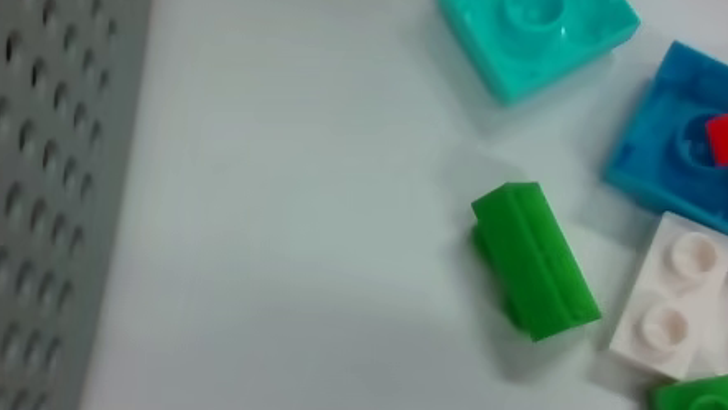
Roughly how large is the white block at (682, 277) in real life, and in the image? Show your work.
True span ≈ 3.1 cm
Opposite edges: (645, 368), (703, 226)
Apparent span = √((703 - 645)² + (368 - 226)²) = 153 px
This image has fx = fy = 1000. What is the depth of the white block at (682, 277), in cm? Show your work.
Distance from the camera = focal length · true span / apparent span = 1000 · 3.1 / 153 = 20.3 cm
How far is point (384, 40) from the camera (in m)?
0.23
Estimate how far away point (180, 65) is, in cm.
22.9
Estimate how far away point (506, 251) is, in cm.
20.2
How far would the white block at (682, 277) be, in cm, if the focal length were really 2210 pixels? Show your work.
Distance from the camera = focal length · true span / apparent span = 2210 · 3.1 / 153 = 44.8 cm
